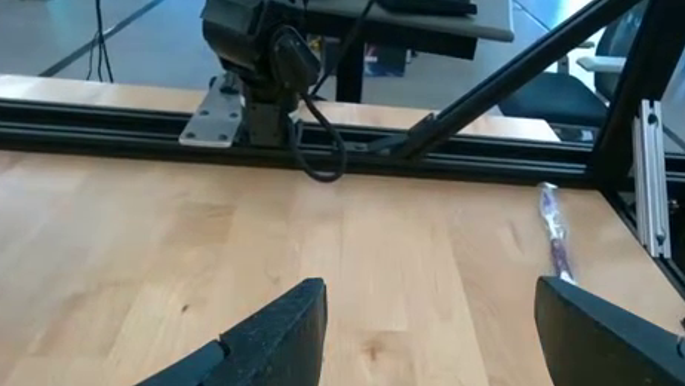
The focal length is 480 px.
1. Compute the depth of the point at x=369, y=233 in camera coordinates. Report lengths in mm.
Measured from the camera, the point at x=369, y=233 is 411 mm away.
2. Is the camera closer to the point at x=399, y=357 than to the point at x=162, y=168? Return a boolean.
true
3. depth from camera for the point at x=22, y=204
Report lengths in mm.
In camera coordinates, the point at x=22, y=204 has a depth of 414 mm.
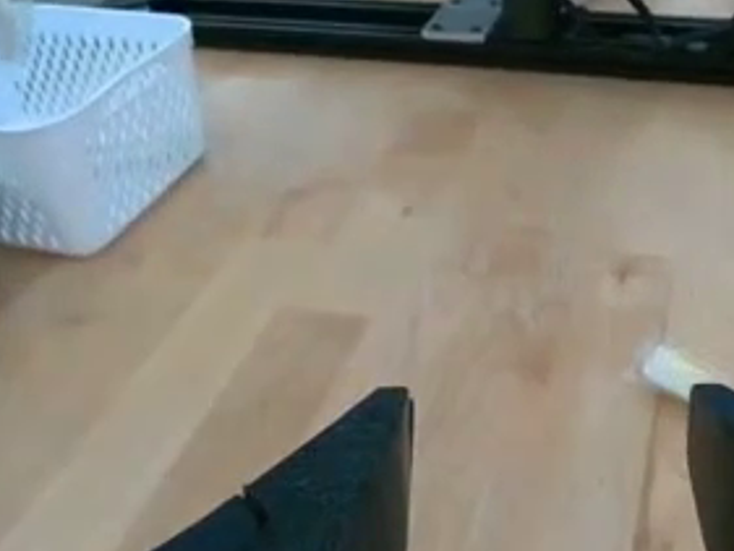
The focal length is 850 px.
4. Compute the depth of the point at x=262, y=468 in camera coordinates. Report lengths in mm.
Measured from the camera, the point at x=262, y=468 is 349 mm away.
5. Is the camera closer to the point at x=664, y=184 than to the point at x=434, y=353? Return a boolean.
false
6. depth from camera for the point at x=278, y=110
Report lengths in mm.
In camera coordinates, the point at x=278, y=110 has a depth of 601 mm.
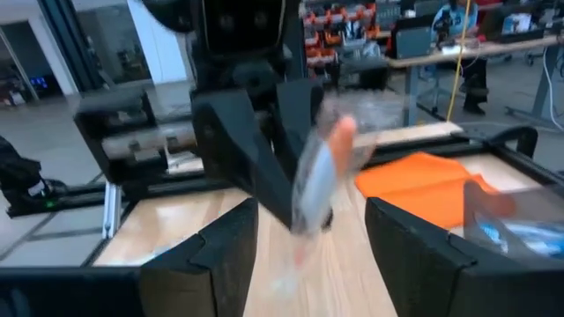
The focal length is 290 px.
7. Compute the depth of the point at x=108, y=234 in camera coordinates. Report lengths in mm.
Measured from the camera, the point at x=108, y=234 is 496 mm away.
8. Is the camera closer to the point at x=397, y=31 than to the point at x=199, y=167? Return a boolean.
false
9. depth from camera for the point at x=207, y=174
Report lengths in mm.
In camera coordinates, the point at x=207, y=174 has a depth of 171 mm.
